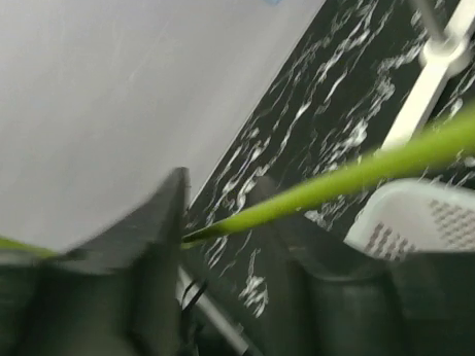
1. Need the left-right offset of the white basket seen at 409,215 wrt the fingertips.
Right 7.3 in.
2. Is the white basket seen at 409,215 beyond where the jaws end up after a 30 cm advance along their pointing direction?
Nope.
